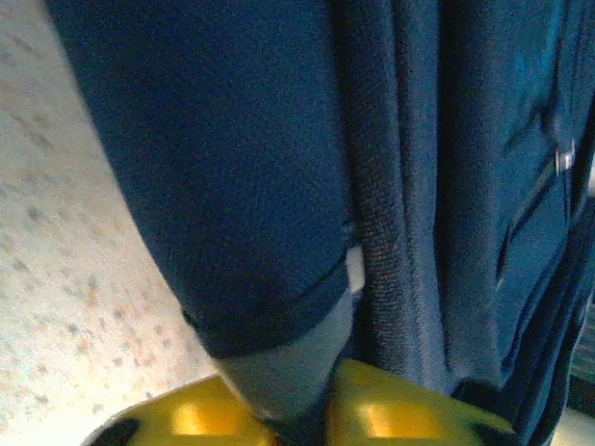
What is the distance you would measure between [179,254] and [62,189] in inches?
2.55

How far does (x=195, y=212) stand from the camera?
6.2cm

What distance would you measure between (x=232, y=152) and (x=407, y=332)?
0.080 metres

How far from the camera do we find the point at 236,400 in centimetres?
7.0

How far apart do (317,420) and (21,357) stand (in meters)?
0.087

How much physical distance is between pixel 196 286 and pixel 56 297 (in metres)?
0.070

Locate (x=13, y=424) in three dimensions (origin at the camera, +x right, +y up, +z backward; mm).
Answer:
(-79, -56, -110)

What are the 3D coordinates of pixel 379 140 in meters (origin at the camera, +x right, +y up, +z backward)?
(0.019, 0.019, -0.094)

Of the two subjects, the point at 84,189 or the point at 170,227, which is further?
the point at 84,189

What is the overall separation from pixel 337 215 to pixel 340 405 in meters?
0.033

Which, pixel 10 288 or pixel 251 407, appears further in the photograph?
pixel 10 288

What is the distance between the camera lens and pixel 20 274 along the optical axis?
0.105 metres

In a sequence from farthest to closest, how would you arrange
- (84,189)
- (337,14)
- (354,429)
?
(84,189)
(337,14)
(354,429)

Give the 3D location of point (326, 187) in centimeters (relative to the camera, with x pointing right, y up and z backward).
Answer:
(0.5, 0.6, -7.3)

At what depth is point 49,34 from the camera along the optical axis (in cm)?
10.1

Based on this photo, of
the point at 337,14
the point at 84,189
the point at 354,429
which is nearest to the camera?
the point at 354,429

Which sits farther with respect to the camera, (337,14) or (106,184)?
(106,184)

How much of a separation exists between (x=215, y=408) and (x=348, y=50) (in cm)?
7.6

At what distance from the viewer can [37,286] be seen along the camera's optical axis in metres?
0.109

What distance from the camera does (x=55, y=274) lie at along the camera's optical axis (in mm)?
111

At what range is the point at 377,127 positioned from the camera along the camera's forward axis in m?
0.093

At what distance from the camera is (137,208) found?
0.064 m

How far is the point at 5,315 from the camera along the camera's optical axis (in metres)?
0.105
